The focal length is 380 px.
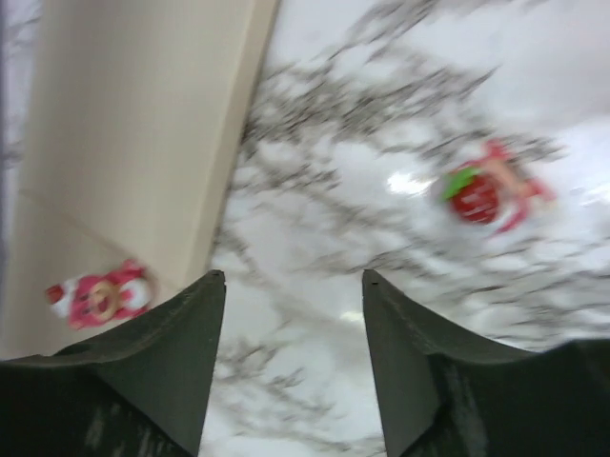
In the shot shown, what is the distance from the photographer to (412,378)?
0.080 meters

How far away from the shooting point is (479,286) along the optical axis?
8.31 inches

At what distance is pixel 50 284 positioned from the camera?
0.362 meters

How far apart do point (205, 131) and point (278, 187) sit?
64 mm

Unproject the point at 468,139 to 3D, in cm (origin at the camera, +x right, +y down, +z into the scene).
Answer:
(9.0, -5.1, 20.9)

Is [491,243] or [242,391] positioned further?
[242,391]

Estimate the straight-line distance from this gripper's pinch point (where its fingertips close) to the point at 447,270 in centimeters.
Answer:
11.2

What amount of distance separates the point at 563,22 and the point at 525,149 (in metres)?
0.064

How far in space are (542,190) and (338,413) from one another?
0.621 feet

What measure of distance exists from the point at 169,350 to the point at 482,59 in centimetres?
21.2

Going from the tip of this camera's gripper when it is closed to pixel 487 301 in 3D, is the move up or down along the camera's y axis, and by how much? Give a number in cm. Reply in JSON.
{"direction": "down", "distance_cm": 2.0}

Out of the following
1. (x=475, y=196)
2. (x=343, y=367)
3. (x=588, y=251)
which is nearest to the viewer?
(x=475, y=196)

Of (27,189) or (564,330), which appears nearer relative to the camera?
(564,330)

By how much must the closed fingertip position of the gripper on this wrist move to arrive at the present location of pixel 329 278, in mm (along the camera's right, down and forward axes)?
(21, 13, 105)

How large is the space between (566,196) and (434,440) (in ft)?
0.563

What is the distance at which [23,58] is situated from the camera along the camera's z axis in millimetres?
404

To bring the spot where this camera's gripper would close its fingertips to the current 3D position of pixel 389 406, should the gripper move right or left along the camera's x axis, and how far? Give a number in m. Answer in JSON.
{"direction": "right", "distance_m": 0.029}

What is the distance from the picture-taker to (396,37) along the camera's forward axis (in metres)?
0.223

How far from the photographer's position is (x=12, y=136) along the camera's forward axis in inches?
16.69

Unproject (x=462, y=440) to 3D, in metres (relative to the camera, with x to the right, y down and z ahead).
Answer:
(0.025, 0.034, 0.061)

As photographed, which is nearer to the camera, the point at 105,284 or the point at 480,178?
the point at 480,178

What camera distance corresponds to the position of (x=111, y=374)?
0.210 feet

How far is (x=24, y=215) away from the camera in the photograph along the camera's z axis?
0.374 meters

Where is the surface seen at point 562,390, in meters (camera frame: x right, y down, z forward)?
(0.026, 0.016, 0.038)

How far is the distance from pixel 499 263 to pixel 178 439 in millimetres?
181

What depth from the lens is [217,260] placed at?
29.7cm

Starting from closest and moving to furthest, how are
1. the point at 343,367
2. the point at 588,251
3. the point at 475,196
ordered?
1. the point at 475,196
2. the point at 588,251
3. the point at 343,367
